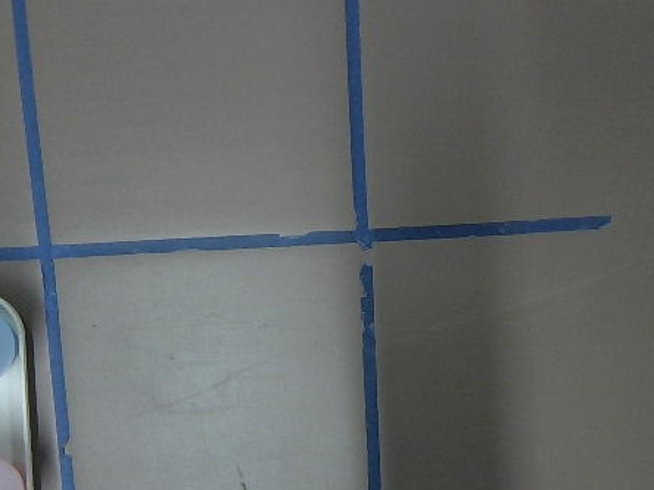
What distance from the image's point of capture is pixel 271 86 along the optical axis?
507mm

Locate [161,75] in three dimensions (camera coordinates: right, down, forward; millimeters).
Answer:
(-121, -123, 505)

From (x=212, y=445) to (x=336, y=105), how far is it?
0.277 meters

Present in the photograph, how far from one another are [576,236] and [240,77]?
0.276m

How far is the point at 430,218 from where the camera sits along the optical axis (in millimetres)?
515

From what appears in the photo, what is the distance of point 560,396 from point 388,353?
138 millimetres

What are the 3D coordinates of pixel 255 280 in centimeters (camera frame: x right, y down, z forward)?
(-5.4, 2.7, 51.7)

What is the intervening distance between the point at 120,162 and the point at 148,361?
15.2 cm

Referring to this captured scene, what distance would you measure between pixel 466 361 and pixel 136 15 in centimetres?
35.5

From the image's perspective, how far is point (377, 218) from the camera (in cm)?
51.5

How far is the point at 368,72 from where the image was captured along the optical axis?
0.507 metres

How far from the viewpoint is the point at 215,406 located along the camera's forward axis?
1.718 feet

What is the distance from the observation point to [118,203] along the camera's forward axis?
1.677ft

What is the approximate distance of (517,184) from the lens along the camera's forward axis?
514mm

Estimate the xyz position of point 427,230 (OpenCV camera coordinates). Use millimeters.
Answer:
(76, -11, 516)

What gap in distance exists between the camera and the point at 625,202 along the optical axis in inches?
20.33

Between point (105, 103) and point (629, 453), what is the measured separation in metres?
0.482

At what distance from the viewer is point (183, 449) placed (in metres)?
0.526
